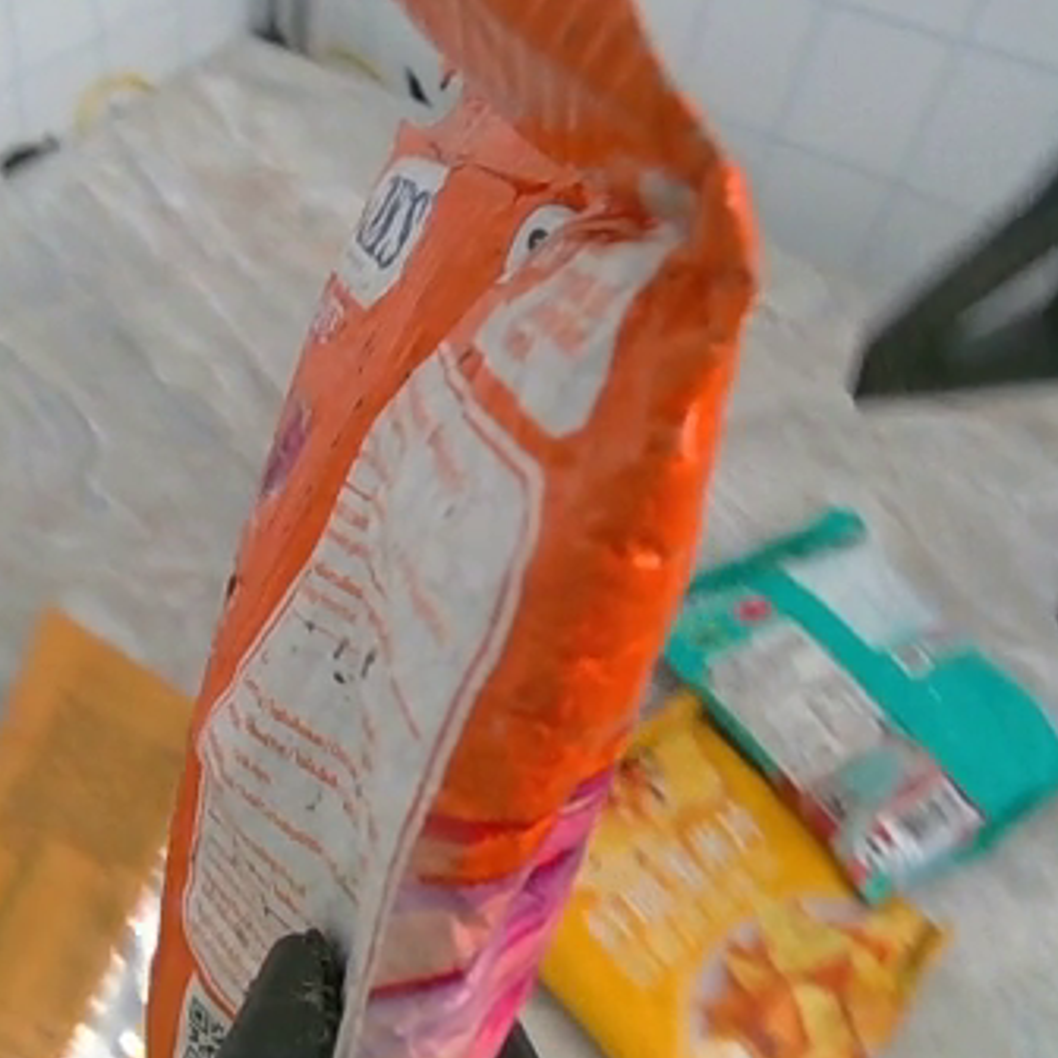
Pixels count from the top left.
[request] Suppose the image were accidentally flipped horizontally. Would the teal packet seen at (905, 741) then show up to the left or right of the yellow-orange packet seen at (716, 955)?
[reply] left
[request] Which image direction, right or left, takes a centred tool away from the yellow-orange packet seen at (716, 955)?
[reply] left
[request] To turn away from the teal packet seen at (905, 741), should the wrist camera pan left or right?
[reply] left
